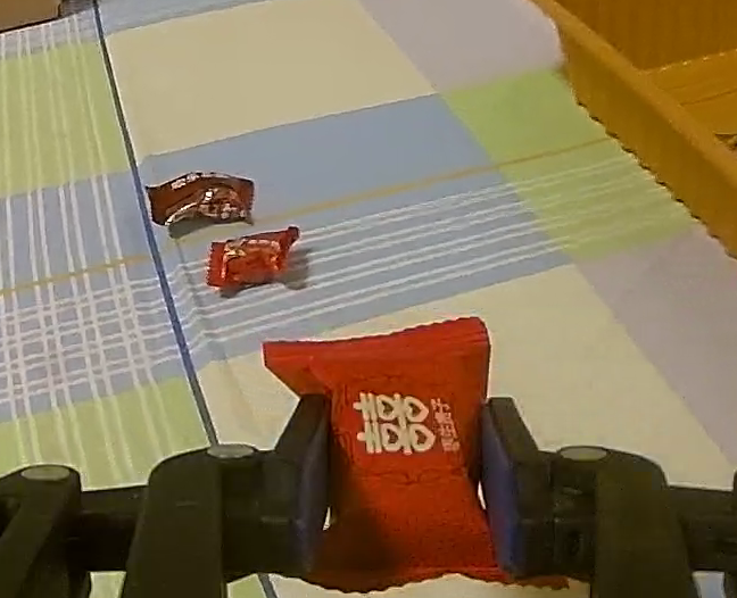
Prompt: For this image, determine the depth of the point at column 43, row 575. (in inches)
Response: Roughly 3 in

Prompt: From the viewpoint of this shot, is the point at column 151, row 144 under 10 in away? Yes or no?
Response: No

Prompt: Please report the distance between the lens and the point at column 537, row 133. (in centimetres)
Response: Roughly 44 cm

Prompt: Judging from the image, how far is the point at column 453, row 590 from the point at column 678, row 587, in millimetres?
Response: Roughly 217 mm

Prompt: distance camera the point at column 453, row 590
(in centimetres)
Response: Roughly 28 cm

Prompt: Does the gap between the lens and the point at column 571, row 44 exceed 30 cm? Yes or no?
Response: Yes

